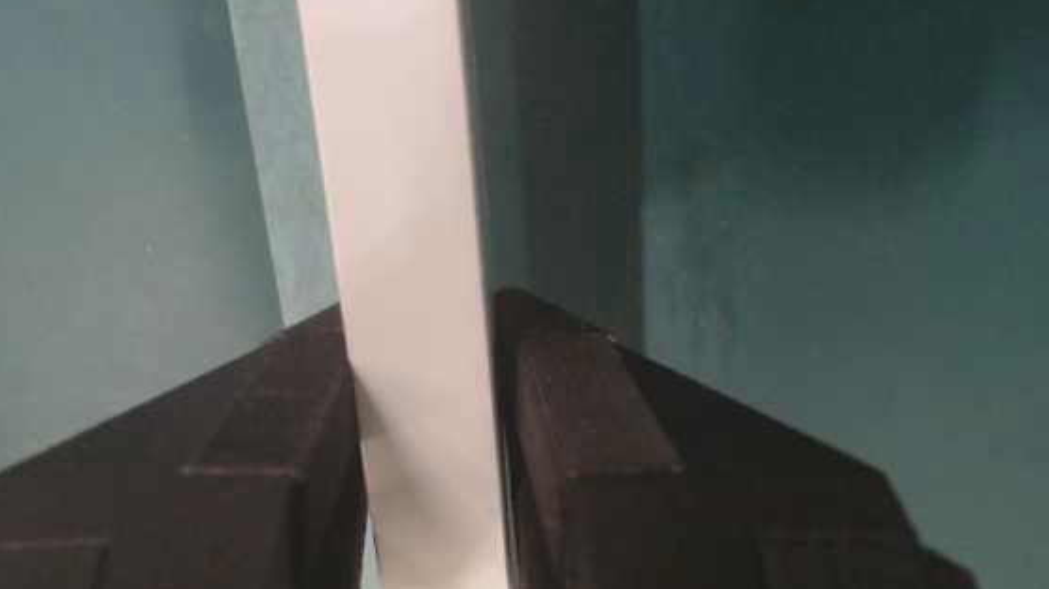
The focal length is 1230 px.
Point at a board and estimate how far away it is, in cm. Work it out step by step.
Position in the image: (378, 82)
Edges: (332, 244), (478, 232)
Size in the image = √((478 − 332)² + (244 − 232)²) = 146 px
Physical size ≈ 1.4 cm
Distance = focal length × physical size ÷ size in the image = 1230 × 1.4 ÷ 146 = 11.8 cm
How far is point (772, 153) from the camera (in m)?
0.163
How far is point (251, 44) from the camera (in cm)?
15.6
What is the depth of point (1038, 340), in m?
0.173
